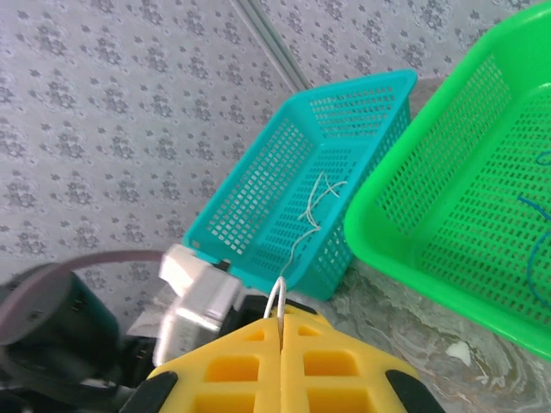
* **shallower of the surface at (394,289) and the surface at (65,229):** the surface at (394,289)
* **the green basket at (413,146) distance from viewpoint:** 0.374 meters
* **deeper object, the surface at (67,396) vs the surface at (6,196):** the surface at (6,196)
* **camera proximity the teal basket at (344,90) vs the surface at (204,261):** the surface at (204,261)
